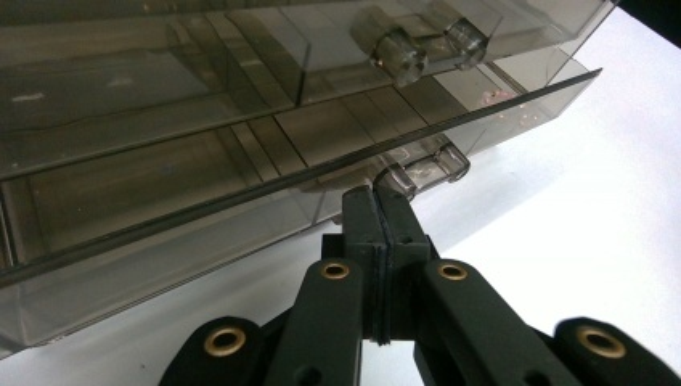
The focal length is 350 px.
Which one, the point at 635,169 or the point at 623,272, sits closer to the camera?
the point at 623,272

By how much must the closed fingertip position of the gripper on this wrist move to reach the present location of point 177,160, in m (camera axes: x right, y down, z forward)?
(-0.084, -0.023, 0.045)

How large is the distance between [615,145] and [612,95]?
0.072 meters

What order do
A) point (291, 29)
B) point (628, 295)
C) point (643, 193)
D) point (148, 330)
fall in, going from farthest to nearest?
point (643, 193) → point (628, 295) → point (148, 330) → point (291, 29)

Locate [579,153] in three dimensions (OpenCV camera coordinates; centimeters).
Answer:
(16.4, -2.7, 23.8)

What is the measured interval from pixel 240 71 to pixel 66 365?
0.354ft

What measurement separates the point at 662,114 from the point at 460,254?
0.277 metres

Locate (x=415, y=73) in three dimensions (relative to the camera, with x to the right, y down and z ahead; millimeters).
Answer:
(18, -29, 85)

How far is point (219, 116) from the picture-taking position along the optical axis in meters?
0.079

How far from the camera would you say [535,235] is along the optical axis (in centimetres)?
18.7

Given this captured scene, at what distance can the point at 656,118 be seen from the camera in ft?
0.967

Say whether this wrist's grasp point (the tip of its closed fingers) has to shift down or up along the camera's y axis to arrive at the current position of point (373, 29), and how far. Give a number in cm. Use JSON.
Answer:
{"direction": "up", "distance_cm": 4.6}

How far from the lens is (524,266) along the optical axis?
0.173 metres

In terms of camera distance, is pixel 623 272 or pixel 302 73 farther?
pixel 623 272

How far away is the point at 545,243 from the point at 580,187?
0.062 m

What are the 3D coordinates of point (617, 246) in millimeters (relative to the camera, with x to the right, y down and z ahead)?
(158, 30, 197)

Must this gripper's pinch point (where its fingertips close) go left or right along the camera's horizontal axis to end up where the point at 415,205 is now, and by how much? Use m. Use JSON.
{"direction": "right", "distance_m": 0.028}

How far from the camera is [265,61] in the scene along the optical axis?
7.4cm

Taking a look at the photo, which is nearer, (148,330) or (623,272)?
(148,330)

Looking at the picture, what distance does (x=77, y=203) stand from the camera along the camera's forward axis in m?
0.136

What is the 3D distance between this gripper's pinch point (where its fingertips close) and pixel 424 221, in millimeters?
69

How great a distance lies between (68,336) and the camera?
0.112m

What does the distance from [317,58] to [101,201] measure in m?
0.114

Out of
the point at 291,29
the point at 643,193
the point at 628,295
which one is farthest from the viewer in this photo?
the point at 643,193

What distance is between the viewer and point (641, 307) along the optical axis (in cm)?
17.6

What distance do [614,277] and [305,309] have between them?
7.72 inches

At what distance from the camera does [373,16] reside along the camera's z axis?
0.079 m
